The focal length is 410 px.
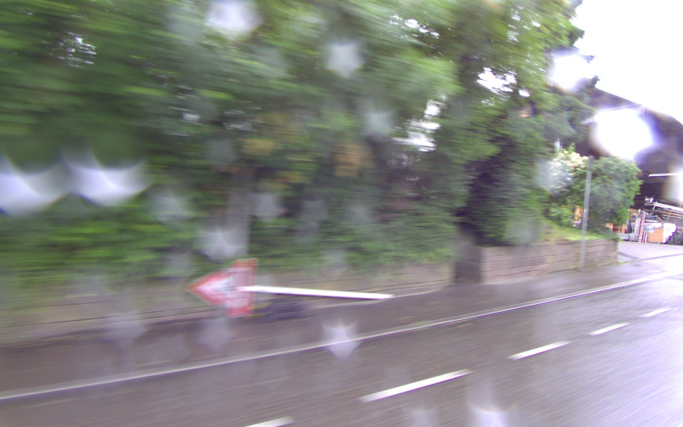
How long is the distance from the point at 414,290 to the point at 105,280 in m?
5.18

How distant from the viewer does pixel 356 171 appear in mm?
7039

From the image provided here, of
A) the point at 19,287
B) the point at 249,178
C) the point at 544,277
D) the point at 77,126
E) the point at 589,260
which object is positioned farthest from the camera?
the point at 589,260

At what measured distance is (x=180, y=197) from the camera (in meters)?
5.41

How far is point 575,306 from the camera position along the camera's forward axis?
715cm

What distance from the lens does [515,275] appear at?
32.2ft

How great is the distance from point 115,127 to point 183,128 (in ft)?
2.81

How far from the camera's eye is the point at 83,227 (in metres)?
4.99

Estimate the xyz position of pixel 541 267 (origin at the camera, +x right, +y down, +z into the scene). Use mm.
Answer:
(5276, 1358, 10706)

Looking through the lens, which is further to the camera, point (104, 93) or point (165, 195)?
point (165, 195)

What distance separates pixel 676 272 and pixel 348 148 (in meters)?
11.8

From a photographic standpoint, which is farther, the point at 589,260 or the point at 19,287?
the point at 589,260

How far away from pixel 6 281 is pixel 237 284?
265cm

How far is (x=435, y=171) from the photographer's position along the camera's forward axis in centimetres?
789

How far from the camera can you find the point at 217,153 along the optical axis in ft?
17.8

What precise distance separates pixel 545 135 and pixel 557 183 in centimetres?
494

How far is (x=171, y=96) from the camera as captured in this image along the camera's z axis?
15.3 ft

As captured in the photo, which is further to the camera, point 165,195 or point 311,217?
point 311,217

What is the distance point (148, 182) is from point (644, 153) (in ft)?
140

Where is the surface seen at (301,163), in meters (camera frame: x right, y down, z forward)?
(-0.50, -0.61, 5.22)

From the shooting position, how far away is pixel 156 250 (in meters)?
5.44

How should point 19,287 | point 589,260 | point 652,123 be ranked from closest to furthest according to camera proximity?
1. point 19,287
2. point 589,260
3. point 652,123

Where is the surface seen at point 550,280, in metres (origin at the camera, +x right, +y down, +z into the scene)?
(4.95, 1.53, 9.63)
